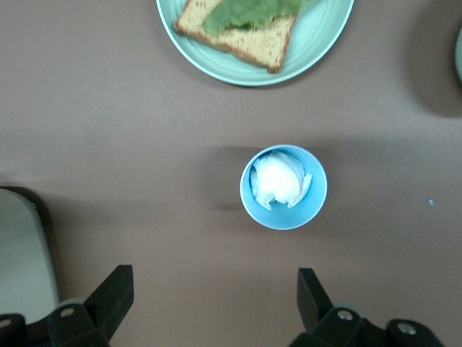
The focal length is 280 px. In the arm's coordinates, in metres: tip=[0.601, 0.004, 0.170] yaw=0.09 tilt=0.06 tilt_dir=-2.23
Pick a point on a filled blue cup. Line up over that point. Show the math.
Filled blue cup: at (283, 189)
Where the gripper would land: (231, 208)
Error right in the image ~ 0.056 m
Error up in the image ~ 0.032 m
Image right, in the arm's axes = (cos(yaw), sin(yaw)) = (cos(0.09), sin(0.09)) = (0.996, 0.090)
Image up, in the arm's axes = (-sin(yaw), cos(yaw)) = (-0.090, 0.996)
Move = error right * image right + error up * image up = 0.056 * (0.996, 0.090) + 0.032 * (-0.090, 0.996) = (0.053, 0.037) m
Goal = tip + move = (0.601, 0.004) + (0.053, 0.037) = (0.654, 0.041) m
Distance to move = sqrt(0.053**2 + 0.037**2) = 0.065 m
Already lined up (within 0.02 m)? 0.065 >= 0.02, so no
